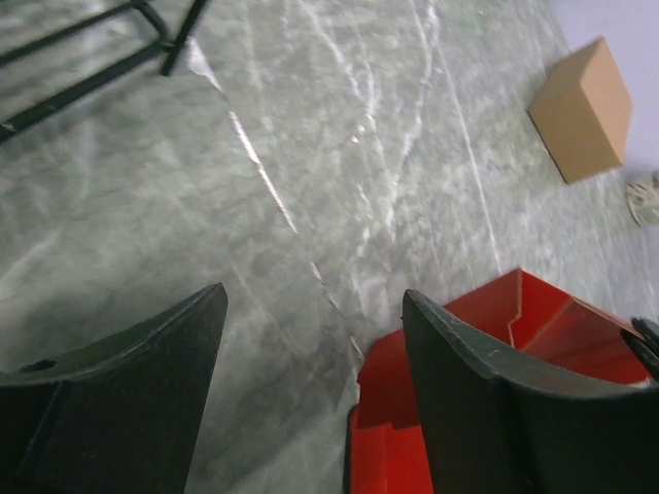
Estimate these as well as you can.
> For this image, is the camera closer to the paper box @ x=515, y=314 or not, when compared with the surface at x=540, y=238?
Yes.
